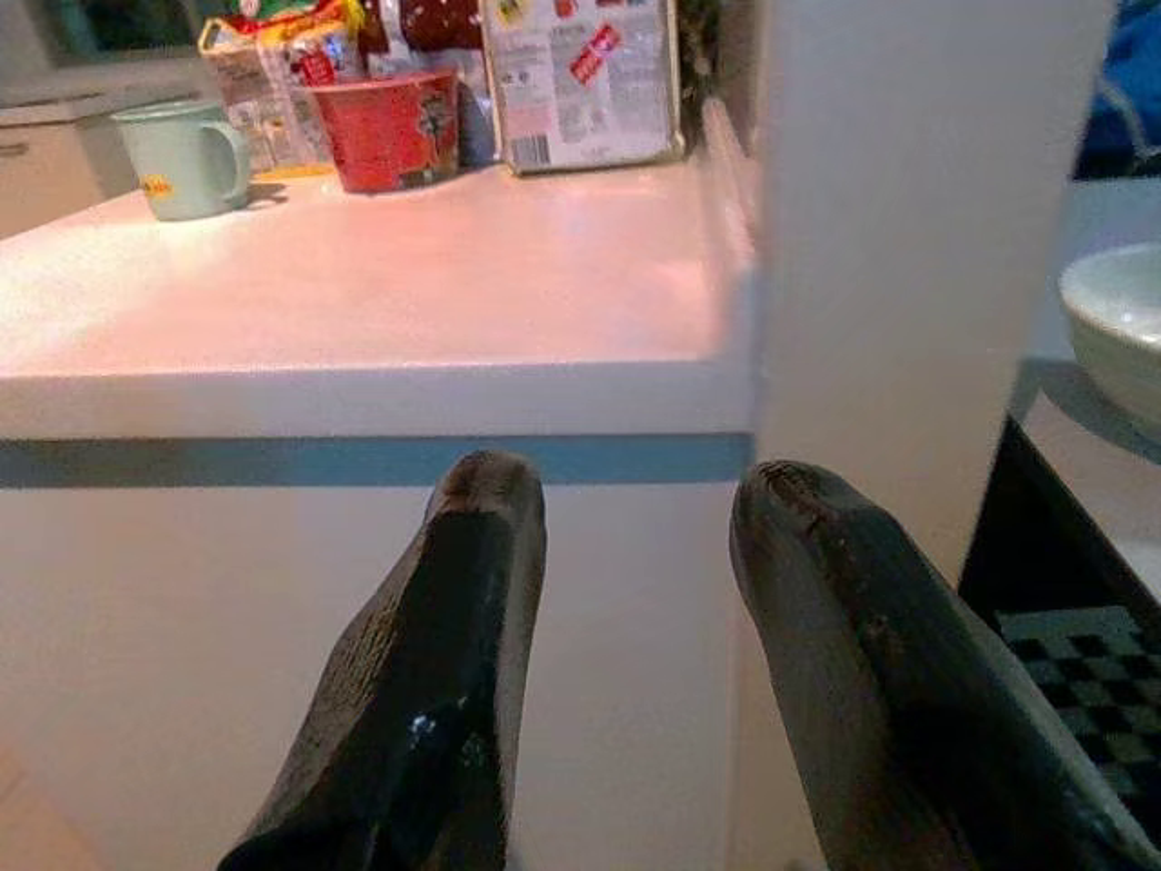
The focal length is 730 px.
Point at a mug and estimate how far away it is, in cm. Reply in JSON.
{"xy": [191, 158], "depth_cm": 55.2}
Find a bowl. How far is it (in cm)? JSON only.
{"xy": [1111, 291], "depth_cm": 35.7}
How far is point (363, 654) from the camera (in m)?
0.064
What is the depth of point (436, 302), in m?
0.349
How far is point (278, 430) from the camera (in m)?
0.306
